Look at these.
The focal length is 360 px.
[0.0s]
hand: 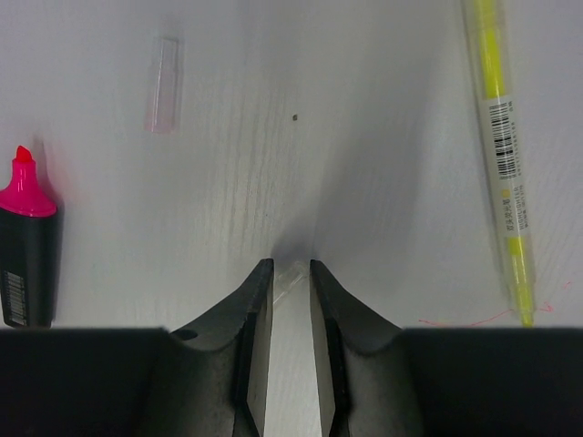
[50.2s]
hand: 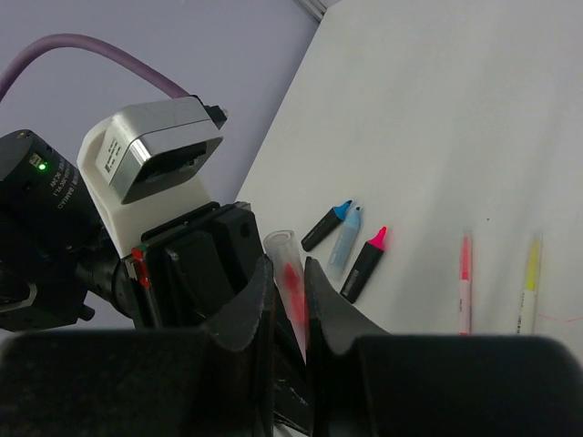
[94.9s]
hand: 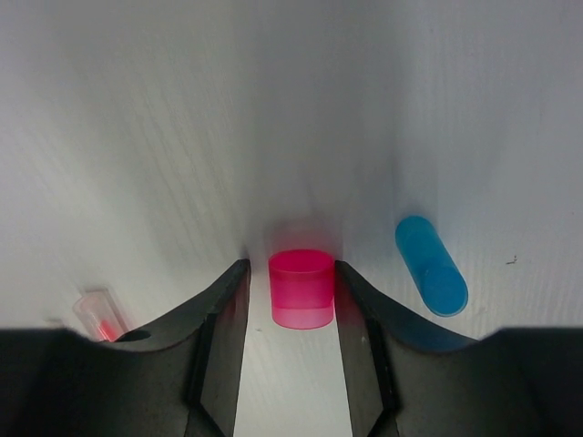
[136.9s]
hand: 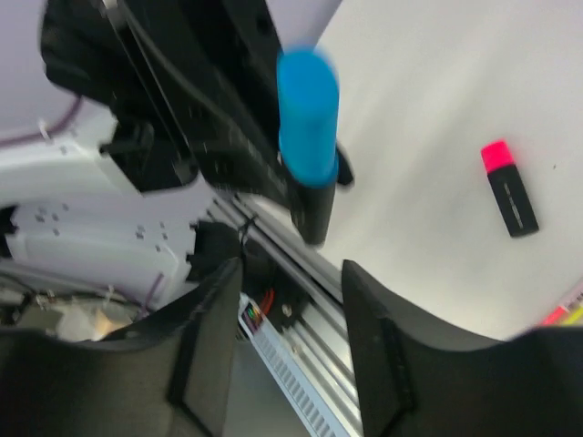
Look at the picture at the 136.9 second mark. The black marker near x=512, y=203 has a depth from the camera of 33.6 centimeters.
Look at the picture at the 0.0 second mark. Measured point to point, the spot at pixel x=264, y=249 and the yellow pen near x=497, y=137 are 9.6 centimeters apart.
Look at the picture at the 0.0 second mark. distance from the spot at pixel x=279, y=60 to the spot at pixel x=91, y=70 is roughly 7.5 centimeters
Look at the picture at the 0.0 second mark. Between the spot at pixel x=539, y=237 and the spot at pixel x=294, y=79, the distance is 10.6 centimeters.
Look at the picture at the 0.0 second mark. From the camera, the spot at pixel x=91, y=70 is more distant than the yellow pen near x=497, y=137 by 2.1 centimeters.
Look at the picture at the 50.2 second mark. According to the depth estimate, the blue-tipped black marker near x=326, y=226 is 49.6 centimeters from the camera.
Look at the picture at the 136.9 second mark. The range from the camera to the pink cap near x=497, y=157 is 35.9 centimeters.
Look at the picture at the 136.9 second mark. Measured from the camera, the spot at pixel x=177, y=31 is 14.1 centimeters away.
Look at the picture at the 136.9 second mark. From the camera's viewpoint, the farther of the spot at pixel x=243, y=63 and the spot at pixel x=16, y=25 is the spot at pixel x=16, y=25.
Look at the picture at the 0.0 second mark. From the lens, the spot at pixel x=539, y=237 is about 13.0 centimeters away.
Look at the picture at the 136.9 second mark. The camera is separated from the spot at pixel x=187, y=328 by 7.9 centimeters.
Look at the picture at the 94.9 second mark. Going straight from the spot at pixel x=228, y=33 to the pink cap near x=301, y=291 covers 9.2 centimeters.
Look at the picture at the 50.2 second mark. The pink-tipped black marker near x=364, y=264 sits 41.6 centimeters from the camera.
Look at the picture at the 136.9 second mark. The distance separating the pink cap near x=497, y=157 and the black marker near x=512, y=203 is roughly 5.3 centimeters.
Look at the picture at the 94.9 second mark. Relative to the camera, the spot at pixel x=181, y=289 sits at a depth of 15.6 centimeters.
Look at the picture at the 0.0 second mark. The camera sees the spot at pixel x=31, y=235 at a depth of 15.6 centimeters.
